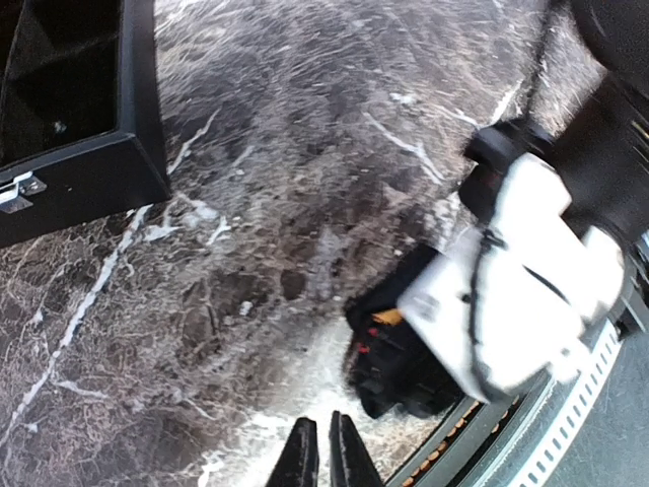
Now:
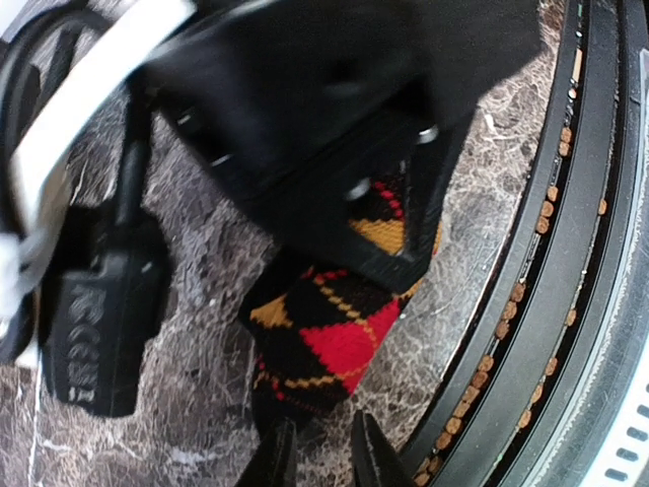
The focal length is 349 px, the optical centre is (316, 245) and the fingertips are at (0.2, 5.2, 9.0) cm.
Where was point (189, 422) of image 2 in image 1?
[283, 391]
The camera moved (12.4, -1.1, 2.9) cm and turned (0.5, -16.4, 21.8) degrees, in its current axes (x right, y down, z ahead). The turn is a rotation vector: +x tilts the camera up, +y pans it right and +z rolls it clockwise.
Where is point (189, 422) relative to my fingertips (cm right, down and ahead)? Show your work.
Same point in image 1: (283, 391)
Lens distortion: too large to triangulate
Depth ~ 14.5 cm
Right of the camera ~ -6.1 cm
Down from the camera ~ 8.5 cm
Offset = (right, down, depth) - fingertips = (-6.1, 8.5, 14.5) - (0.2, 5.2, 9.0) = (-6.3, 3.3, 5.5) cm
Between the fingers? no
